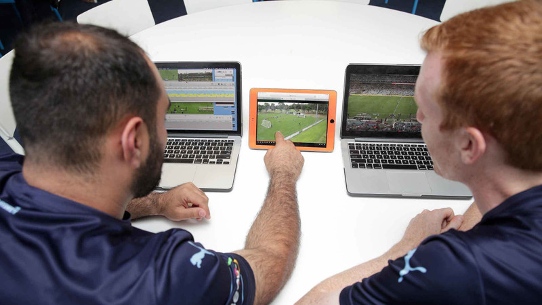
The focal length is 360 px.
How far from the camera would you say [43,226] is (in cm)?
66

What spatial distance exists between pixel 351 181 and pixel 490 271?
63 cm

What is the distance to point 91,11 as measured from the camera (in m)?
1.88

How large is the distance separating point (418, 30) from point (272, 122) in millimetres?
1195

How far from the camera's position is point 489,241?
64 centimetres

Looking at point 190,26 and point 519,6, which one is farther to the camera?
point 190,26

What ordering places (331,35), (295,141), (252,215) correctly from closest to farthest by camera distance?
(252,215) < (295,141) < (331,35)

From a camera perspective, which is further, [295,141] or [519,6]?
[295,141]

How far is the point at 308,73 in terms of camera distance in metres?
1.78

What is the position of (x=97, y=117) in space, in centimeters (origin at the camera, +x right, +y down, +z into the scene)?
(-32, -6, 66)

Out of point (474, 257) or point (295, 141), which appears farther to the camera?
point (295, 141)

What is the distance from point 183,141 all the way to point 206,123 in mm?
110

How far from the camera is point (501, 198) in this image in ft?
2.39

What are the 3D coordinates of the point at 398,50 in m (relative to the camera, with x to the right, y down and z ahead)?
(0.66, -0.53, 1.88)

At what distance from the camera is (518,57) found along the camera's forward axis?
61 cm

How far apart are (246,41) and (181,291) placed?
1599 millimetres

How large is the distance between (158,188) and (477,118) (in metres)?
0.96

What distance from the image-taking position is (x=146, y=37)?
79.0 inches

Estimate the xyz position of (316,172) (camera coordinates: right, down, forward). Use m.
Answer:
(0.16, 0.07, 1.30)

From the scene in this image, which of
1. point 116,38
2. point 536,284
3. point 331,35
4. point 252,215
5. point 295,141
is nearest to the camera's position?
point 536,284

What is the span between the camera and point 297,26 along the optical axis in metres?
2.11

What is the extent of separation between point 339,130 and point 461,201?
51 cm

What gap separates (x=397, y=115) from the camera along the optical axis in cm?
132
